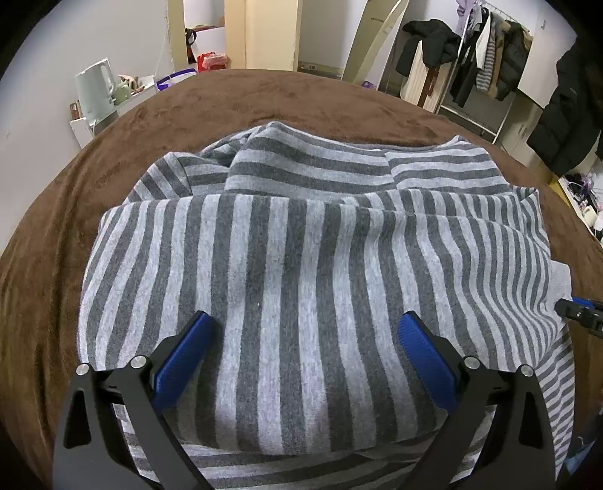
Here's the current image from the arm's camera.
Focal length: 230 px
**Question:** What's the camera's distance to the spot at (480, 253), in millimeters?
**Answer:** The depth is 128 mm.

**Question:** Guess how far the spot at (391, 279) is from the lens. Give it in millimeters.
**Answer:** 122 mm.

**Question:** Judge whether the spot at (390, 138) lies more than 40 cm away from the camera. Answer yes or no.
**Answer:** no

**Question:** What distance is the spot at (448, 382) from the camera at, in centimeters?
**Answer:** It's 6.0 cm away.

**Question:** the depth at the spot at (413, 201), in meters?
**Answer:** Somewhere near 0.144 m.

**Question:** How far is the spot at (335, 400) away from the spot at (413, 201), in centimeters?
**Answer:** That's roughly 13.0 cm.

